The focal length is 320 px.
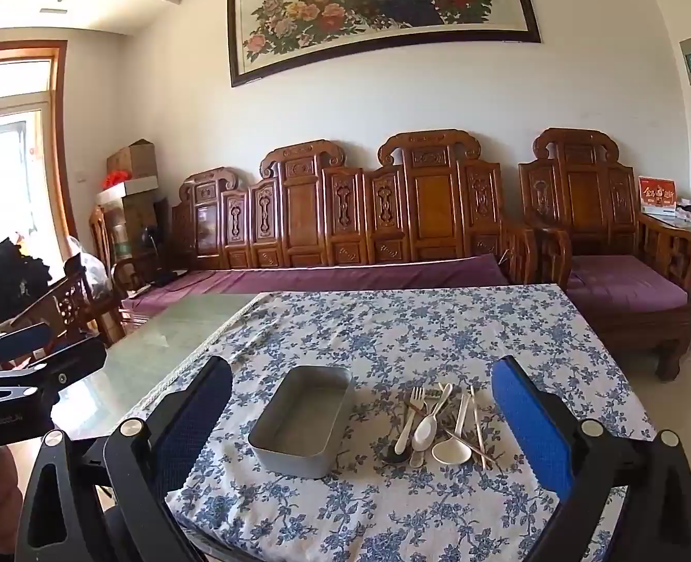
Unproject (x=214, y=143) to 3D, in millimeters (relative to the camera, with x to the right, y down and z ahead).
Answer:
(-874, -894, 1842)

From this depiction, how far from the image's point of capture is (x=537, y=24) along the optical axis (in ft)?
3.448

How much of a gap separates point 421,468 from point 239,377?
43.4 centimetres

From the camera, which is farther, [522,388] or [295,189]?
[295,189]

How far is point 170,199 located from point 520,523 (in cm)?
254.8

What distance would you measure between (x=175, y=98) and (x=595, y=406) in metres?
2.657

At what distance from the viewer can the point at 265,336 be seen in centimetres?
81.3

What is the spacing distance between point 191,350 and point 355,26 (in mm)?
1731

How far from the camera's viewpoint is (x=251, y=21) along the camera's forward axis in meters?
1.452

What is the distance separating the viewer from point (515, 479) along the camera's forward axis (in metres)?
0.322

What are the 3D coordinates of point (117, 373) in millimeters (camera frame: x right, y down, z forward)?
(-629, 257, 690)

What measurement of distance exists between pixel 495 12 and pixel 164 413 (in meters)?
1.946

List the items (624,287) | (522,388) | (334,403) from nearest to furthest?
1. (522,388)
2. (334,403)
3. (624,287)

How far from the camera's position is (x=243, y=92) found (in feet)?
5.472

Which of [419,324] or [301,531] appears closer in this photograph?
[301,531]

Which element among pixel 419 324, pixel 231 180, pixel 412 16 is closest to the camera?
pixel 419 324

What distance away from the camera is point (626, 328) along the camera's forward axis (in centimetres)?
79.4

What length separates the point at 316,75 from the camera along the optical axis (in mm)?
1522

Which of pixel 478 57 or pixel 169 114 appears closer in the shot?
pixel 478 57

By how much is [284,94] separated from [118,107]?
5.558 feet

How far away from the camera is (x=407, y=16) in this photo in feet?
4.085

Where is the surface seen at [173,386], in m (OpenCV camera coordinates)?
(-0.399, 0.243, 0.634)

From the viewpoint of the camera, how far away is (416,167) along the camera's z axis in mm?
1511
